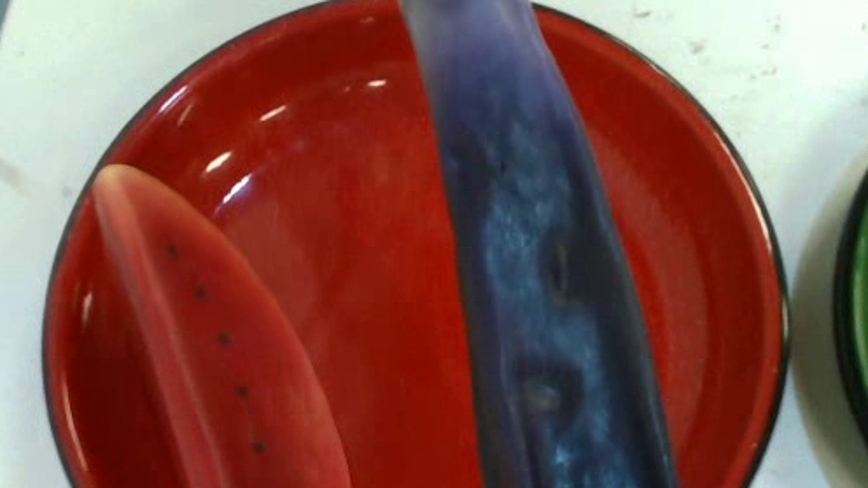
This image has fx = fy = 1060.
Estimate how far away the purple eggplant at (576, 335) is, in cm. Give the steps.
Actual span ≈ 3.0 cm
Edge pixels: (471, 353), (642, 324)
Span in pixels = √((642 − 471)² + (353 − 324)²) = 173 px
Distance = focal length × actual span / span in pixels = 1060 × 3.0 / 173 = 18.4 cm
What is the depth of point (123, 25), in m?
0.43
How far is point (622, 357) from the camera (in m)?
0.18
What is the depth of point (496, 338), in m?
0.18
